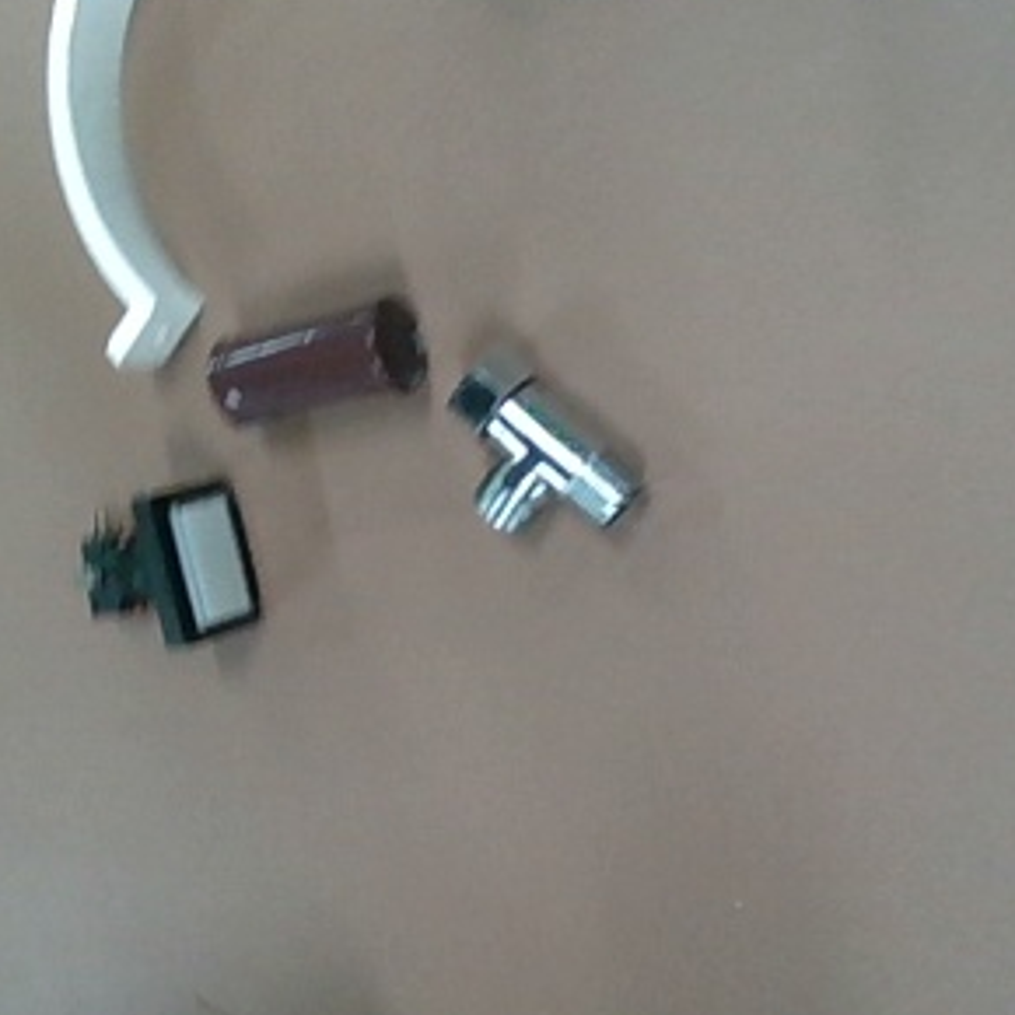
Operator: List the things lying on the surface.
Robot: White curved piece, dark maroon cylinder, T-shaped shiny fitting, black part with a pale rectangular face.
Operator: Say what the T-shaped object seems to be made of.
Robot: It seems to be made of shiny, chrome-plated metal.
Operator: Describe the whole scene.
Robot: A few separate objects lie on a plain brownish surface, mostly toward the left and middle of the view. A white curved piece enters from the top left, with a maroon cylinder, a shiny T-shaped fitting and a black part with a pale rectangular face below it. The right side and the bottom of the surface are mostly empty, and the picture is slightly blurry.
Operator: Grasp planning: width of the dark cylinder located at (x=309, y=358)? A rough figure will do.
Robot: roughly 3 cm
